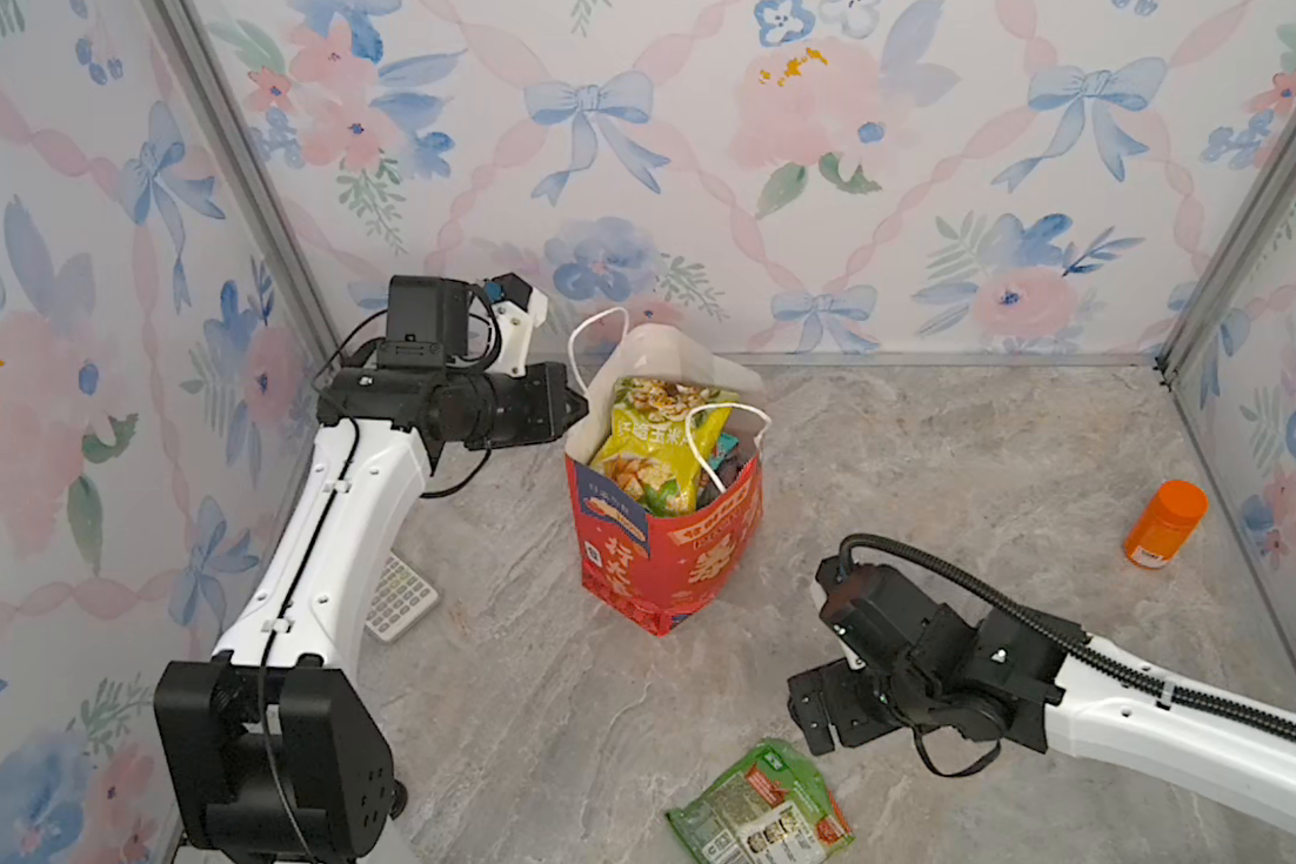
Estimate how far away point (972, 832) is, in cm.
83.9
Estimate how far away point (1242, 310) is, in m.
1.130
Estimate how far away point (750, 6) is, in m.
0.910
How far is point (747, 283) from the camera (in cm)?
117.7
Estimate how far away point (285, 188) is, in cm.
105.1
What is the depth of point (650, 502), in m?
0.829
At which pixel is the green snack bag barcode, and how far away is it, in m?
(767, 823), 0.829 m
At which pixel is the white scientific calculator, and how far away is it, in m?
(403, 597), 0.979 m
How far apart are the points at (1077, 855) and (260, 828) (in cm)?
71.3
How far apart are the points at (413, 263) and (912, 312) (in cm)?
67.3
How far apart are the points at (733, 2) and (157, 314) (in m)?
0.661
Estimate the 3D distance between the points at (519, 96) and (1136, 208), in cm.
75.5
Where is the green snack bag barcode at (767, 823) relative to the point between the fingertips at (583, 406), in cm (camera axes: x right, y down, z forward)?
17.4, 39.5, -0.8
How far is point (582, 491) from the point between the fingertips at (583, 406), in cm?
8.2
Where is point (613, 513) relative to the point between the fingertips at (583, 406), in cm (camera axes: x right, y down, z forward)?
2.9, 10.1, -1.1
